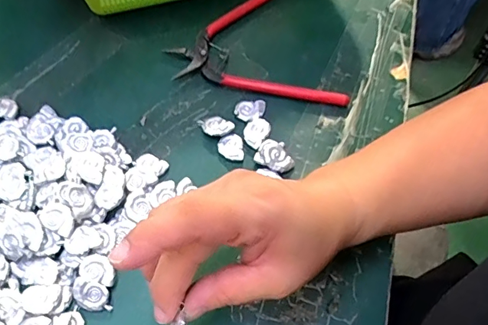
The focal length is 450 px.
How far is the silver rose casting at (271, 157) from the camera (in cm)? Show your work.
Endpoints: (255, 152), (293, 167)
True size ~ 3.0 cm
Size in pixels = sqrt((293 - 255)**2 + (167 - 152)**2) = 41 px
Depth = focal length * true size / size in pixels = 450 * 3.0 / 41 = 32.9 cm
